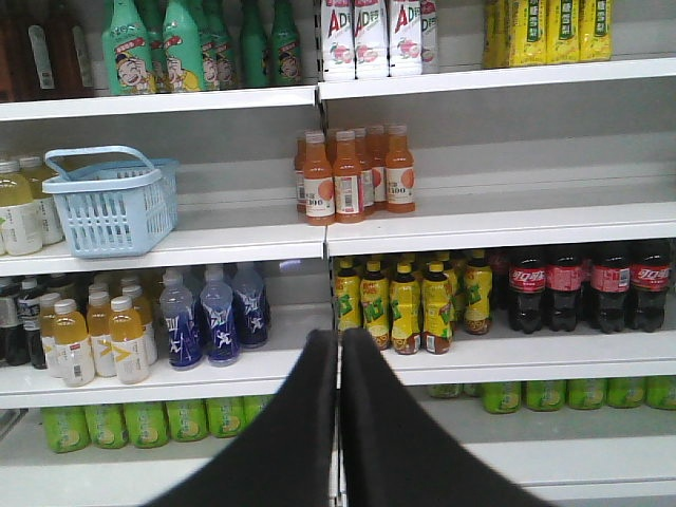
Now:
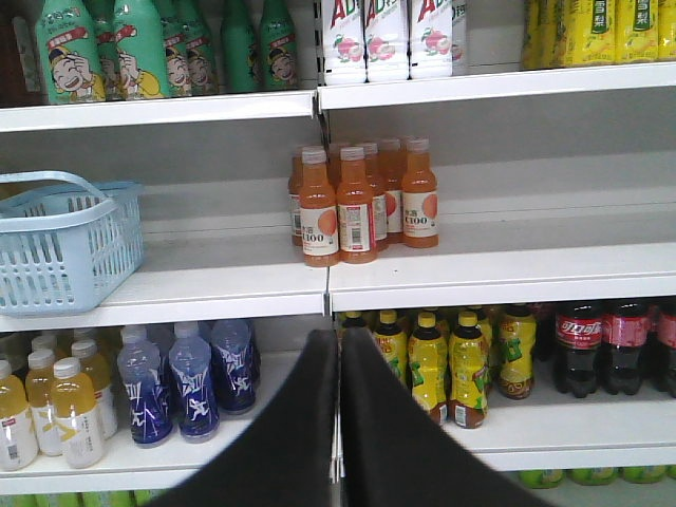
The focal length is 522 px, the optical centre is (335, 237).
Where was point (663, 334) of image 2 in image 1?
[594, 281]
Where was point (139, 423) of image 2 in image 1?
[177, 349]
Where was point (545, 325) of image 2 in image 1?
[502, 281]
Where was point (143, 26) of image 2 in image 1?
[186, 37]
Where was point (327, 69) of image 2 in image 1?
[325, 69]
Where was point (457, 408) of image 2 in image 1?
[428, 337]
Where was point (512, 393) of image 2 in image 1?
[474, 329]
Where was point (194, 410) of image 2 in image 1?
[220, 339]
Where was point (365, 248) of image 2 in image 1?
[356, 211]
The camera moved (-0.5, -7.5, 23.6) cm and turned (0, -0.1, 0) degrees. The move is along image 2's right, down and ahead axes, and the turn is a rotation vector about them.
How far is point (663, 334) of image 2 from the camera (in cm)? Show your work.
In image 1: (594, 281)
Lens distortion: small
Without the rotation = (594, 281) rotated by (0, 0.1, 0) degrees = (595, 281)
Disparity in x = 595 − 663 = -68 px
Pixels from centre = 595 − 335 = 260 px
Depth = (focal length × move right − pixels from centre × move ahead) ÷ disparity = (522 × (-0.5) − 260 × 23.6) ÷ (-68) = (-261 − 6136) ÷ (-68) = -6397 ÷ (-68) = 94.1 cm
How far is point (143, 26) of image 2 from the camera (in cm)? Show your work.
In image 1: (186, 37)
Lens distortion: small
Without the rotation = (186, 37) rotated by (0, 0.1, 0) degrees = (187, 37)
Disparity in x = 187 − 143 = 44 px
Pixels from centre = 187 − 335 = -148 px
Depth = (focal length × move right − pixels from centre × move ahead) ÷ disparity = (522 × (-0.5) − (-148) × 23.6) ÷ 44 = (-261 − (-3492.8)) ÷ 44 = 3231.8 ÷ 44 = 73.5 cm
